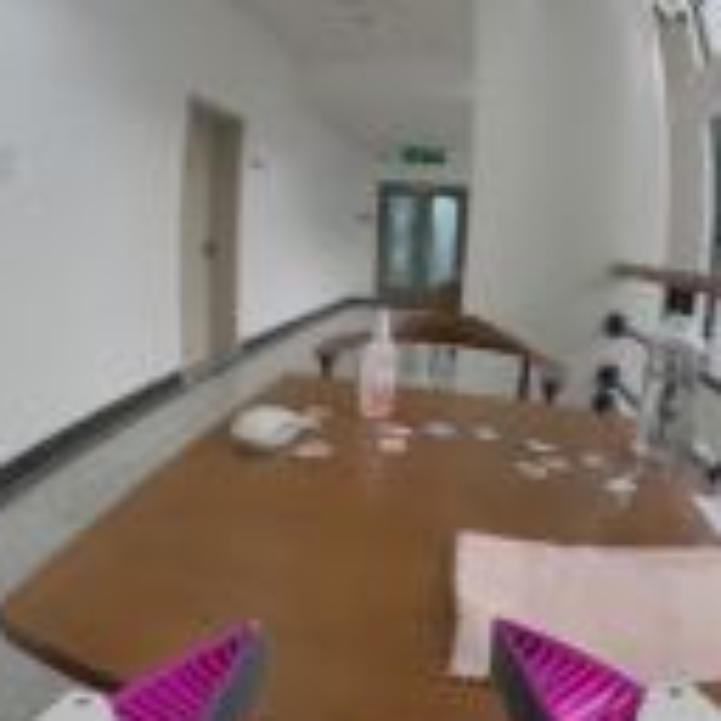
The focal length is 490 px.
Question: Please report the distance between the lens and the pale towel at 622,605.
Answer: About 0.31 m.

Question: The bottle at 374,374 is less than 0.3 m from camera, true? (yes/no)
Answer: No.

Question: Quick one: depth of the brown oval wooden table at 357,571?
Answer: About 0.36 m.

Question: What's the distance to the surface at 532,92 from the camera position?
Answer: About 1.64 m.

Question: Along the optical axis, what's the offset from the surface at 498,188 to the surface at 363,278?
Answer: About 5.96 m.

